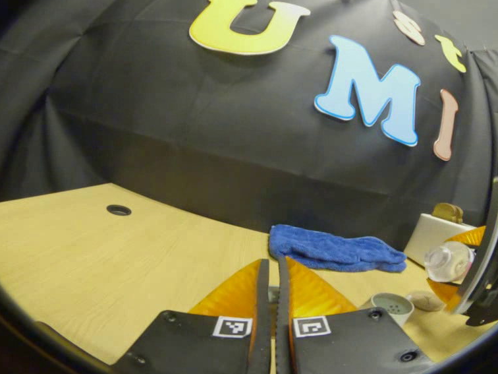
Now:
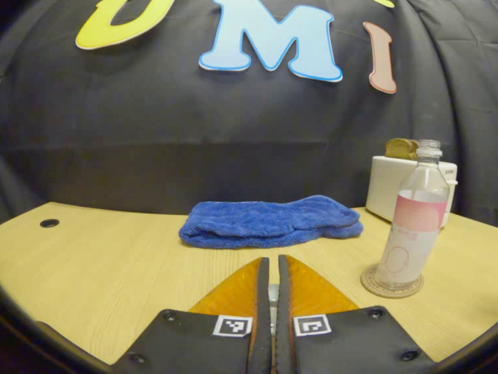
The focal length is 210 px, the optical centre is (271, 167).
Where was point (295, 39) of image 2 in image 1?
[390, 100]
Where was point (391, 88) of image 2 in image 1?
[447, 155]
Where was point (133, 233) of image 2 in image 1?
[219, 241]
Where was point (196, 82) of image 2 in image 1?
[306, 118]
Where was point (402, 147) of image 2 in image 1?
[448, 211]
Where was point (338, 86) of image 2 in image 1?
[411, 150]
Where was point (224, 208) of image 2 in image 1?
[302, 234]
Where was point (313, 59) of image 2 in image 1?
[399, 122]
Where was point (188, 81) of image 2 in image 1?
[299, 115]
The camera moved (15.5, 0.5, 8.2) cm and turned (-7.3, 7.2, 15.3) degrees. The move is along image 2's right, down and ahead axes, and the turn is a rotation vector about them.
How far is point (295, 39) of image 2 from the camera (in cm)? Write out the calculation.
In image 1: (390, 100)
Lens distortion: too large to triangulate
Estimated depth ≈ 48.4 cm
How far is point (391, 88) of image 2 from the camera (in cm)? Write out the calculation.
In image 1: (447, 155)
Lens distortion: too large to triangulate
Estimated depth ≈ 60.7 cm
